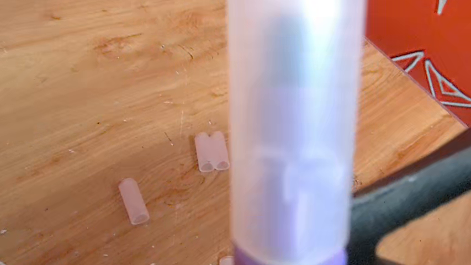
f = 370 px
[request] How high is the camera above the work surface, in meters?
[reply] Approximately 0.297 m
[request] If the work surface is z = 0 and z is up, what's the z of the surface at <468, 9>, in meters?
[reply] Approximately 0.089 m
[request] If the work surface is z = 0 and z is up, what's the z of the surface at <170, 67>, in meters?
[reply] Approximately 0.000 m
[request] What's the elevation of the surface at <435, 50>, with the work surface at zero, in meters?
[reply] Approximately 0.015 m
